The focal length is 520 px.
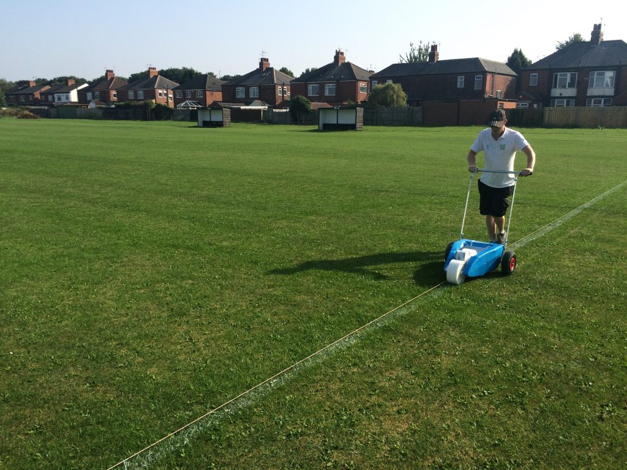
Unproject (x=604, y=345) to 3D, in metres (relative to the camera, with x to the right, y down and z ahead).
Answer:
(2.61, 0.99, 4.67)

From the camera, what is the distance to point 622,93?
61.9 metres

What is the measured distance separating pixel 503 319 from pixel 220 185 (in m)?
9.74

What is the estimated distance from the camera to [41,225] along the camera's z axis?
922 cm

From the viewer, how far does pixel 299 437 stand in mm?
3434

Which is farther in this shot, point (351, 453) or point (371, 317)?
point (371, 317)

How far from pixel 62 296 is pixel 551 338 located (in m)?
5.14

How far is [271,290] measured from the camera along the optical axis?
238 inches

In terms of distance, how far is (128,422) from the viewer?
3588 millimetres

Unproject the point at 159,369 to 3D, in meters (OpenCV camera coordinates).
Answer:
(-1.27, 1.11, 4.28)

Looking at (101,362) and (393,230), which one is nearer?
(101,362)

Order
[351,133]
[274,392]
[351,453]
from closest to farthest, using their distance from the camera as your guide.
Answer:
[351,453] → [274,392] → [351,133]

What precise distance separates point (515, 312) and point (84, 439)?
4152 millimetres

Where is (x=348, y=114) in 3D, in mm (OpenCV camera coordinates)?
(3102, -10844, 46594)

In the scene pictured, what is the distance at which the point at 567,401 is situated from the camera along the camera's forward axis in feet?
12.5

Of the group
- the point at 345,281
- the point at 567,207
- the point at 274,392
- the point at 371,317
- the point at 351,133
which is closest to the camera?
the point at 274,392

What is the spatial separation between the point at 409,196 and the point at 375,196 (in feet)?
2.63

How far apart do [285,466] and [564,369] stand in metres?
2.49

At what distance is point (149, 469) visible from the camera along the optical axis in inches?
125

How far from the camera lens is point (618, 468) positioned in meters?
3.17

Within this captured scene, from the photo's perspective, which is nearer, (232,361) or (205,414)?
(205,414)

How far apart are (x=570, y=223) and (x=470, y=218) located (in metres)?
1.71

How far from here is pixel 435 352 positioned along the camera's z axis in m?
4.53
